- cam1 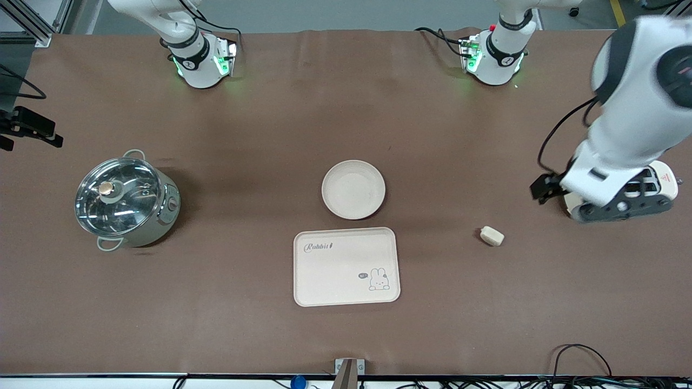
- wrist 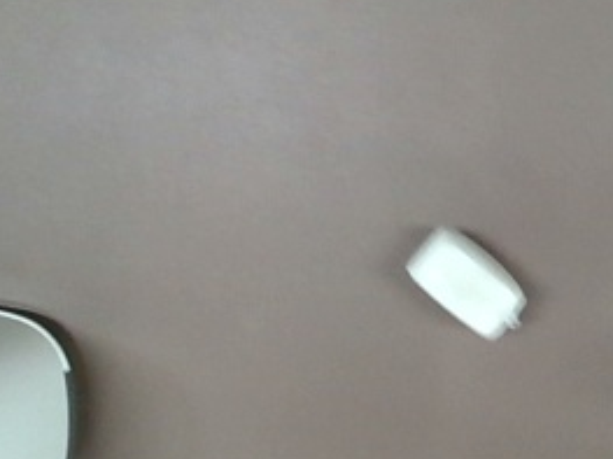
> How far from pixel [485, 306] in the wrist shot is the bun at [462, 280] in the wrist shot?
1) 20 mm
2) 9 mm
1
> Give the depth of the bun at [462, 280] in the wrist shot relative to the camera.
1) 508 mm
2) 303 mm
1
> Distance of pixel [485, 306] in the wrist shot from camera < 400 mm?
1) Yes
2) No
2
